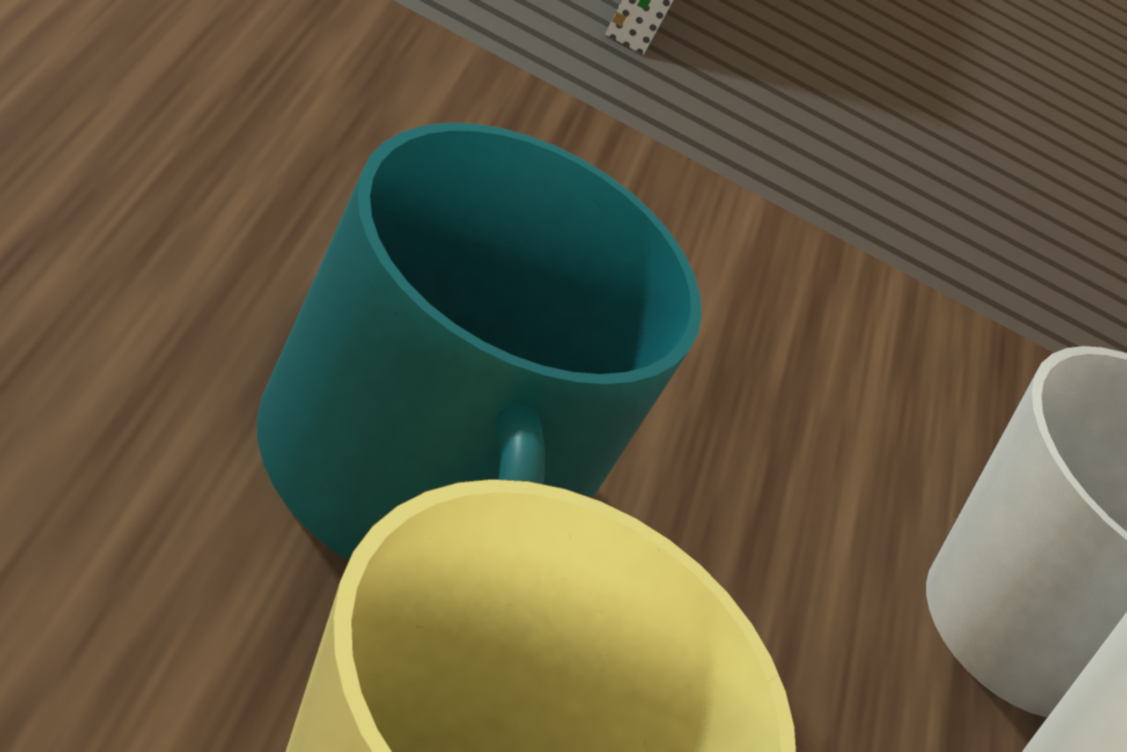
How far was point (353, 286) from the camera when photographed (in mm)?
405

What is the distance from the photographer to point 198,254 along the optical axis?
1.616ft

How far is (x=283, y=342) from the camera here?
0.482 m

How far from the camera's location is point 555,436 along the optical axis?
40.7 cm

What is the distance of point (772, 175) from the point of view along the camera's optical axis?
2287mm

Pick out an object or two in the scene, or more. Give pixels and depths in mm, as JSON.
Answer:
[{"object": "mug", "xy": [504, 277], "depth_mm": 482}]

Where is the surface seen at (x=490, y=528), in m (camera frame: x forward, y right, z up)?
(0.330, -0.014, -0.029)

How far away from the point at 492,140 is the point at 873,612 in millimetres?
176

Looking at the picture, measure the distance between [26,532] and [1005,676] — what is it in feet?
0.884

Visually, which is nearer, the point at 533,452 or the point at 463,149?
the point at 533,452

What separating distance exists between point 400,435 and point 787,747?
0.136 metres

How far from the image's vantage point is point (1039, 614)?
47.7 cm

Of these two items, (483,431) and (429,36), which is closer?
(483,431)

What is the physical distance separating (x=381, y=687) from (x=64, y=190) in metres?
0.207

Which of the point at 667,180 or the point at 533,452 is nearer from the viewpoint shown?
the point at 533,452

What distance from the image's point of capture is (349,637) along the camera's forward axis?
286 mm

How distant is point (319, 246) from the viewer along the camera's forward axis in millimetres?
517

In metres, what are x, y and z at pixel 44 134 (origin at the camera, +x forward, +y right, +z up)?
(0.501, -0.148, 0.069)
